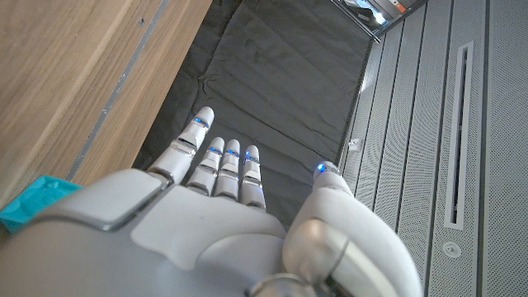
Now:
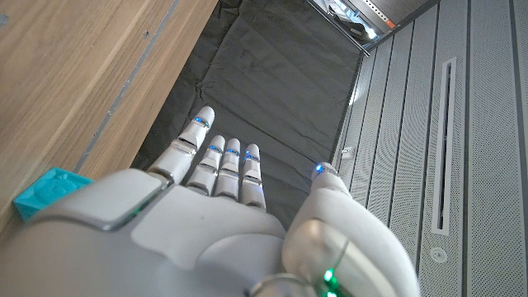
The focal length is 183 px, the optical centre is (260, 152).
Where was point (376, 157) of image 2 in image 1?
[385, 150]
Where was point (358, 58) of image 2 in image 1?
[368, 45]
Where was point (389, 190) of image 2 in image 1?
[399, 183]
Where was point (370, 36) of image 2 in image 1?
[379, 22]
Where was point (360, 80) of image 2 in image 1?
[368, 69]
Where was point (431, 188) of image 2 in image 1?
[444, 180]
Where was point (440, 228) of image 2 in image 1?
[453, 222]
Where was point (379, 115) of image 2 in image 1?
[389, 106]
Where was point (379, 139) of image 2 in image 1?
[387, 131]
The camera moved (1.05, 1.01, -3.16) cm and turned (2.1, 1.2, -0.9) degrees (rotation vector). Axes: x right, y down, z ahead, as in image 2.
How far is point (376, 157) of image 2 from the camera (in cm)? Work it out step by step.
In image 1: (385, 150)
Lens distortion: small
Corrected for the turn = (385, 150) rotated by (-2.1, -1.2, 0.9) degrees = (379, 159)
Disparity in x = 379 − 376 = 3 px, too small to triangulate
Estimated depth ≈ 165.5 cm
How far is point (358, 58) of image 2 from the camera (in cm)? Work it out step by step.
In image 1: (368, 45)
Lens distortion: small, but non-square pixels can throw off triangulation
Estimated depth ≈ 117.5 cm
